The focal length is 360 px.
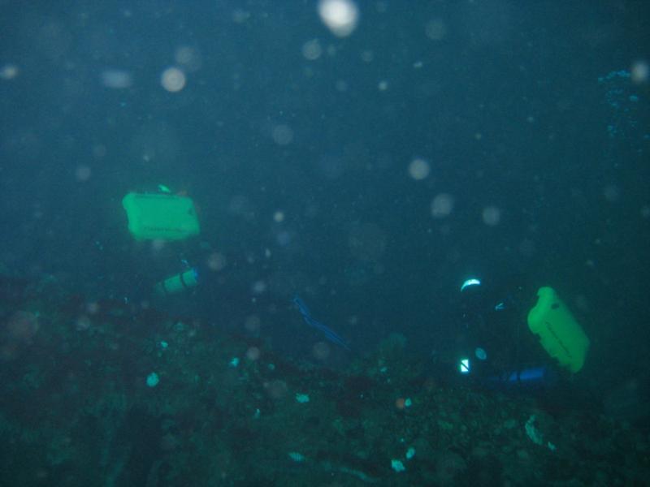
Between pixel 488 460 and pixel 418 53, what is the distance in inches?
375

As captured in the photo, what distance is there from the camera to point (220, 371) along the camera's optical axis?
12.8 feet

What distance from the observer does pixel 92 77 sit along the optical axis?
875cm

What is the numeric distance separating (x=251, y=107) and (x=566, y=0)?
8611mm

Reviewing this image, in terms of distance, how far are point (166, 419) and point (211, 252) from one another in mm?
4972

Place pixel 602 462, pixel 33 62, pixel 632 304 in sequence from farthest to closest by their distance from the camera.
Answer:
pixel 632 304 → pixel 33 62 → pixel 602 462

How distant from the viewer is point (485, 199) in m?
10.2

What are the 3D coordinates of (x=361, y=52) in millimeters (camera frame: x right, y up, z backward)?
(981, 5076, -9555)

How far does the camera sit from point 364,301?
926 cm

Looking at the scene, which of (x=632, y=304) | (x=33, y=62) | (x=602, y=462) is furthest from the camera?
(x=632, y=304)

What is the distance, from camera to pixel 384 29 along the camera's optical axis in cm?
943

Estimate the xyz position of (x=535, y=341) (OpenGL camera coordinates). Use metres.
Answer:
(3.15, -1.47, -5.39)

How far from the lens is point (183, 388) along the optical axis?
376 cm

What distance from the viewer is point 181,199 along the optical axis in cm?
699

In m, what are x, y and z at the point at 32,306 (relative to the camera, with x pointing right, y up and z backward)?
(-3.13, -0.67, -3.86)

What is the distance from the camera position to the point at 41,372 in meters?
3.58

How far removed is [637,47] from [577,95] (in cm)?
214

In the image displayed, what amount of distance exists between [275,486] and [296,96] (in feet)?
28.9

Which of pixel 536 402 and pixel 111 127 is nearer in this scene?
pixel 536 402

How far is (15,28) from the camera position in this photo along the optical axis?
27.0ft

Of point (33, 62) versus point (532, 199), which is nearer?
point (33, 62)

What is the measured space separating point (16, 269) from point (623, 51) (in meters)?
16.5

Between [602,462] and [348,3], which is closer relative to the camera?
[602,462]
